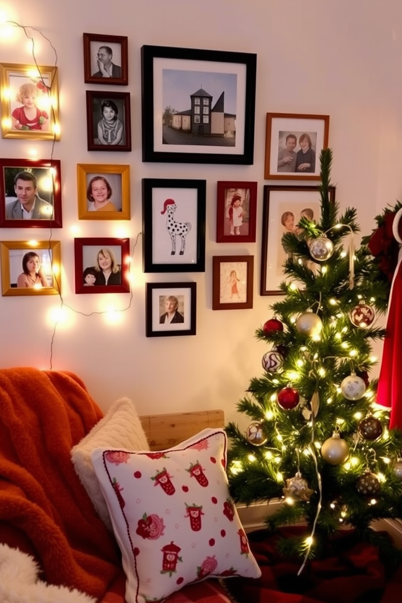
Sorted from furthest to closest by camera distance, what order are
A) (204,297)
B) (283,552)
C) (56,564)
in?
(204,297), (283,552), (56,564)

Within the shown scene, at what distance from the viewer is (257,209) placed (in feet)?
8.18

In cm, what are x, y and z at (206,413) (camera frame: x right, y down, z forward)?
(2, 45, 249)

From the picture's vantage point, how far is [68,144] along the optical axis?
225 centimetres

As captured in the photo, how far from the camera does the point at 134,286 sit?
239 cm

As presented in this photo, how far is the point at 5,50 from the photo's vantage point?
84.0 inches

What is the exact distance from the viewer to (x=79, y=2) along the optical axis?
218cm

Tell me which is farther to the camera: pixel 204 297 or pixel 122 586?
pixel 204 297

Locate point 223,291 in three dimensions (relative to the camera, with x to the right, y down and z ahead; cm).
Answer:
(9, -4, 248)

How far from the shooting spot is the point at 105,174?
228 cm

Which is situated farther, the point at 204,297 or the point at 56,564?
the point at 204,297

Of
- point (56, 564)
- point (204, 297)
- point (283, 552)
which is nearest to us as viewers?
point (56, 564)

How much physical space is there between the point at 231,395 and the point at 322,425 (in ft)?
1.75

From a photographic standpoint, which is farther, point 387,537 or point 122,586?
point 387,537

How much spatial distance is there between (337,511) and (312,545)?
0.49 ft

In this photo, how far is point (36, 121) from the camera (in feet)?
7.18

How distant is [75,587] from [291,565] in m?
0.89

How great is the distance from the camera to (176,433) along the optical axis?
244 cm

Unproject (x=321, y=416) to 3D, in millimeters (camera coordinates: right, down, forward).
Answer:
(422, 401, 2142)

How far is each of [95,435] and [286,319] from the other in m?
0.77

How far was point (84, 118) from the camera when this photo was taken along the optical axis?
225cm

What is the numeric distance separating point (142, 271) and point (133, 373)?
0.41 meters

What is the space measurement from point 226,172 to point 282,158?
24 cm
